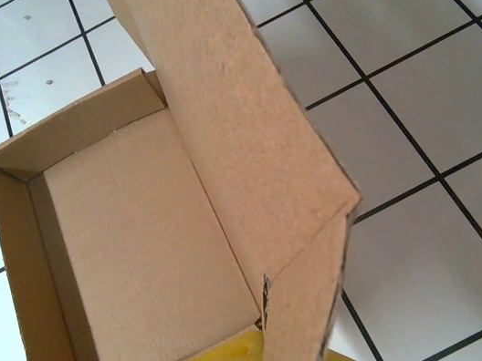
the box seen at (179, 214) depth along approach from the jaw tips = 0.18 meters
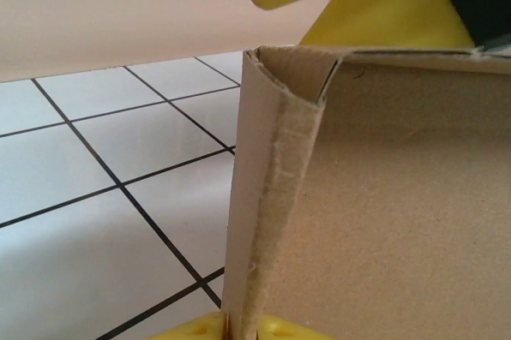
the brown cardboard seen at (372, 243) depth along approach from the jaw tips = 0.05 meters
